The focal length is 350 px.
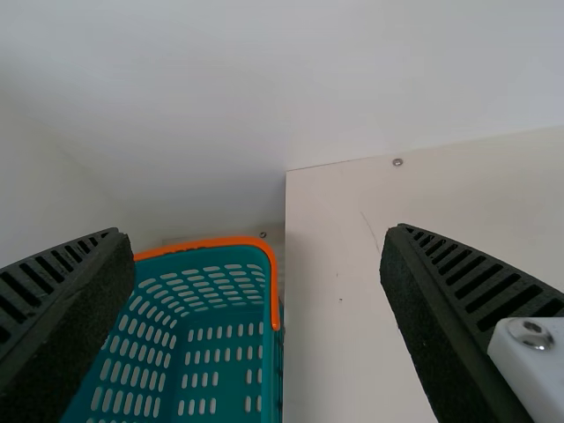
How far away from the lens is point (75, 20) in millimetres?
390

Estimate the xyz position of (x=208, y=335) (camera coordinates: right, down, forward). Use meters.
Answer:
(-0.125, 0.220, 0.583)

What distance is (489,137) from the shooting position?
49.3 centimetres

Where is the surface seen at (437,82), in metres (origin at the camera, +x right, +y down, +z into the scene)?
(0.196, -0.155, 0.429)

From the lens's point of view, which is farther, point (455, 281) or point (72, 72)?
point (72, 72)

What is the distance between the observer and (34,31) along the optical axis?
403 millimetres

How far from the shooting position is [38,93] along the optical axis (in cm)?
47.1

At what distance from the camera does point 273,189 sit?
0.60 metres

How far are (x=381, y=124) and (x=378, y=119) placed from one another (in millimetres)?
10

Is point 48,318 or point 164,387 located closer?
point 48,318

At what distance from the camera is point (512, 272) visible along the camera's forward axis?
82 millimetres

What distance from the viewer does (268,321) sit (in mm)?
356

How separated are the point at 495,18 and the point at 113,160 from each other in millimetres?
563

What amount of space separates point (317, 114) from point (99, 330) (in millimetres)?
426

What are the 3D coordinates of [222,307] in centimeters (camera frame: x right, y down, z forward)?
(-10.2, 17.4, 58.7)

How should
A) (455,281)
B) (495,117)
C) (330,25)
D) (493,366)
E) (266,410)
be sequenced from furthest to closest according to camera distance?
(495,117), (330,25), (266,410), (455,281), (493,366)

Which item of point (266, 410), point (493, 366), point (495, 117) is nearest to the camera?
point (493, 366)

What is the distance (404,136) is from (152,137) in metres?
0.37

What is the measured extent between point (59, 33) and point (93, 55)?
0.129 feet

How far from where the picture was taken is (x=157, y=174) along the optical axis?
1.929 ft

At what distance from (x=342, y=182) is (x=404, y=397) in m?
0.29

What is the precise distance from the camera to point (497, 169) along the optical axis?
1.512ft
